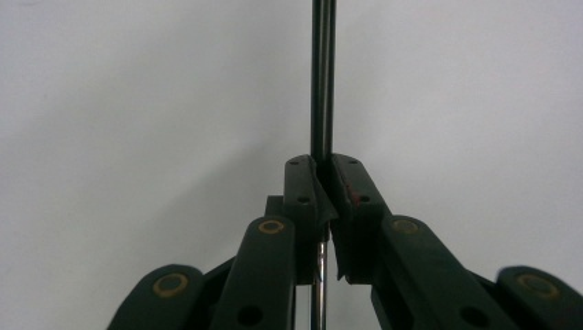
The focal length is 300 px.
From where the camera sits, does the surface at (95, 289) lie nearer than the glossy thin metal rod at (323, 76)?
no
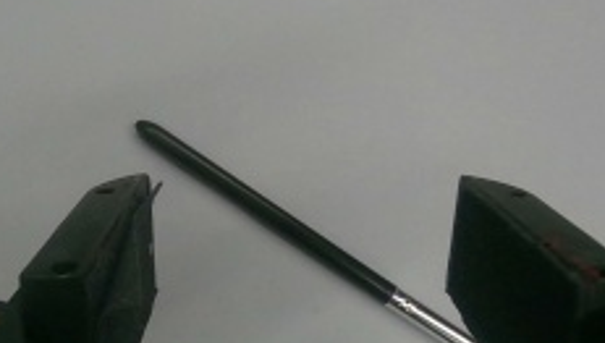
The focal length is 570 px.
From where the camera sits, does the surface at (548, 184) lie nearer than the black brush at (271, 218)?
no
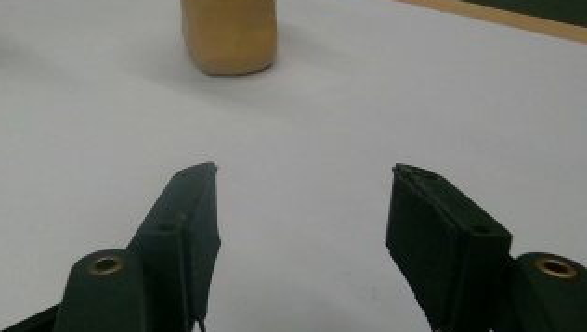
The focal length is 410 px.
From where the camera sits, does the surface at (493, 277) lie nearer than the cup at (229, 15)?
yes
